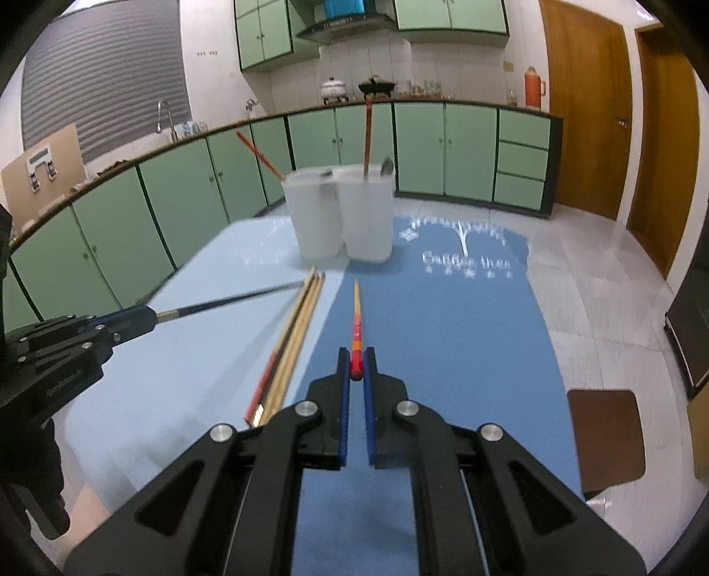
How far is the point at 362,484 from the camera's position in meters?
0.159

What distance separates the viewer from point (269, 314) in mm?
316

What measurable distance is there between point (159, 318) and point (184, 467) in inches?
5.97

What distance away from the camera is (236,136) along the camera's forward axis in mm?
1529

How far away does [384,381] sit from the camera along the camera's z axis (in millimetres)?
94

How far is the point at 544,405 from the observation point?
182mm

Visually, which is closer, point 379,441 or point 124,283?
point 379,441

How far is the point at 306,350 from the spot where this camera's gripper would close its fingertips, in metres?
0.149

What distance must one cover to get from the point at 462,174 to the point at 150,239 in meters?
2.044

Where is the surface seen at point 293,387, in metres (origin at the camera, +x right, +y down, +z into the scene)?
(-0.057, 0.089, 0.234)

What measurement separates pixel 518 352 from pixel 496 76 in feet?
7.809

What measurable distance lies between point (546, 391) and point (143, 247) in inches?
66.13

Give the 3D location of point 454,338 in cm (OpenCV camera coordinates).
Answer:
(10.1, 5.0, 26.0)

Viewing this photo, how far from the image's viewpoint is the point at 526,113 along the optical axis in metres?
1.213

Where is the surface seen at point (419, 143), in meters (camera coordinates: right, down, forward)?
(0.458, -1.032, 1.687)

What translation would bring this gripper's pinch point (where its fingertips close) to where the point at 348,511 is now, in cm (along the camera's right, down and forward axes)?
(-0.6, 11.8, 1.3)

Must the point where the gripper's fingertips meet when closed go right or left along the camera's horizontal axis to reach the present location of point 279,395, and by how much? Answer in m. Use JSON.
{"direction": "left", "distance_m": 0.068}

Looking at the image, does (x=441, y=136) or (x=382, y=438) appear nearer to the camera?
(x=382, y=438)

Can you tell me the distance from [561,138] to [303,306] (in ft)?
6.396

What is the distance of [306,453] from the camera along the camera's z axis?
61 mm

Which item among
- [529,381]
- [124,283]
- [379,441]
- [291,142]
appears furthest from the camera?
[291,142]

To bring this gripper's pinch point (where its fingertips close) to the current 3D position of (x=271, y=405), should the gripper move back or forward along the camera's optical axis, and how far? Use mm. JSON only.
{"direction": "forward", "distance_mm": 84}

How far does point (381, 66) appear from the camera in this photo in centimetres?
177.2

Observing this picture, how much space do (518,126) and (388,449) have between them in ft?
6.462

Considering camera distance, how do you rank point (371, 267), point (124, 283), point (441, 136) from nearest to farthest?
point (371, 267)
point (124, 283)
point (441, 136)

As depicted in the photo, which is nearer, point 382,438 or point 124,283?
point 382,438

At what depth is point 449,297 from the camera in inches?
12.11
